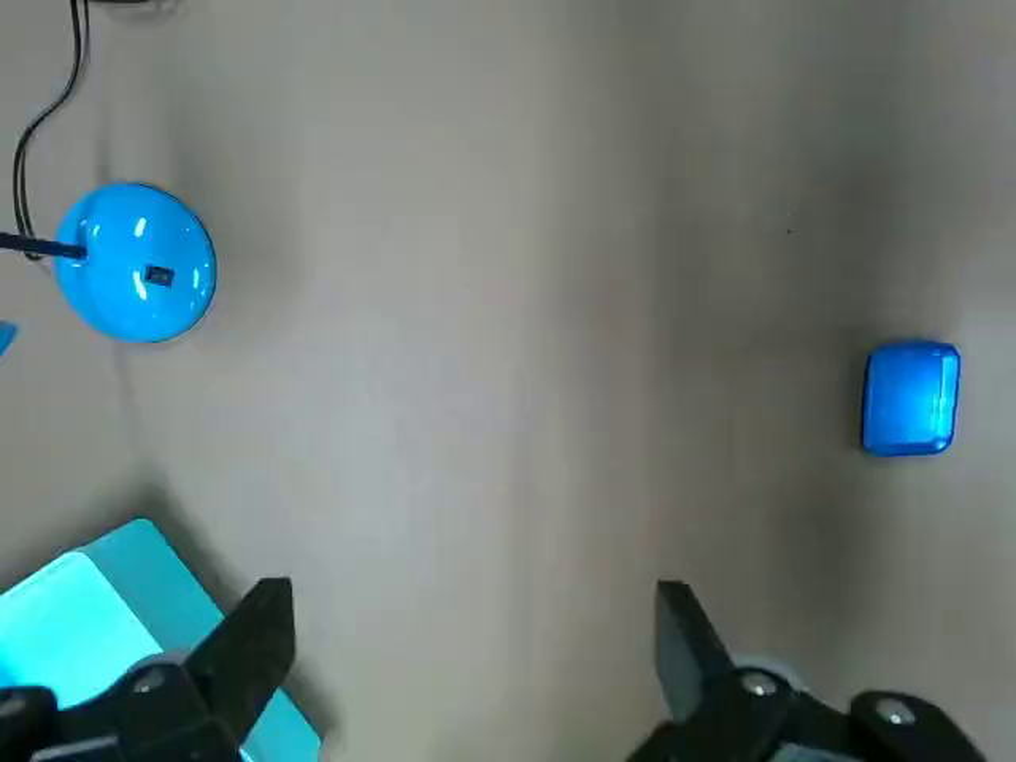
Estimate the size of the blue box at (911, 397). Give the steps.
True size ≈ 10.4 cm
Edge pixels: (911, 342), (911, 454)
Apparent size = 454 - 342 = 112 px
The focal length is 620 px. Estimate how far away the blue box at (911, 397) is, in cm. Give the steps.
Distance = focal length · true size / apparent size = 620 · 10.4 / 112 = 57.6 cm
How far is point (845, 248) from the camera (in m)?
0.567
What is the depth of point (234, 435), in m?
0.591
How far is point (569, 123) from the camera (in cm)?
54.4
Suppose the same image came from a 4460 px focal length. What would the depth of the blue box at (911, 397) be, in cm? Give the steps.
Distance = focal length · true size / apparent size = 4460 · 10.4 / 112 = 414.1 cm
